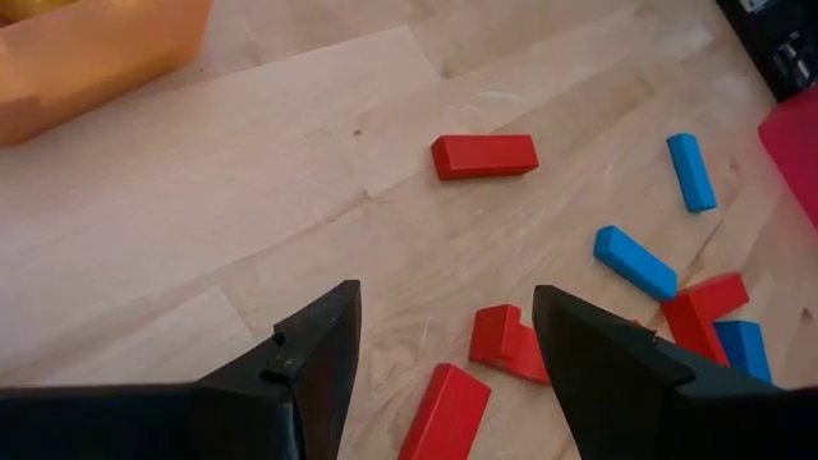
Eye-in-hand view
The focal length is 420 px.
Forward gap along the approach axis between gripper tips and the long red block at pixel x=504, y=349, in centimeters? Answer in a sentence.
Measured along the approach axis, the fingertips are short of the long red block at pixel x=504, y=349 by 9.2 centimeters.

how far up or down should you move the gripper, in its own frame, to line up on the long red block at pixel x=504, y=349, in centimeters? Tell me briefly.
It's 7.9 centimeters down.

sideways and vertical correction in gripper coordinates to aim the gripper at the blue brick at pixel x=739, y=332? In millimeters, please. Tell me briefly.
Go 249 millimeters to the right and 129 millimeters down.

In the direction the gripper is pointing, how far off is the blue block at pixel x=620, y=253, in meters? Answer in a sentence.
The forward offset of the blue block at pixel x=620, y=253 from the gripper's fingertips along the approach axis is 0.186 meters.

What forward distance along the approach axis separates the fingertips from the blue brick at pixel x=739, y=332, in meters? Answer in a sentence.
The gripper's remaining advance to be level with the blue brick at pixel x=739, y=332 is 0.184 meters.

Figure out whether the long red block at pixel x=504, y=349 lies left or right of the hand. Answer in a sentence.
The lateral correction needed for the long red block at pixel x=504, y=349 is to the right.

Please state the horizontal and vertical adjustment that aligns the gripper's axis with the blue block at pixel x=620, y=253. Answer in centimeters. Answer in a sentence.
The gripper should go 14.3 centimeters to the right and 6.2 centimeters down.

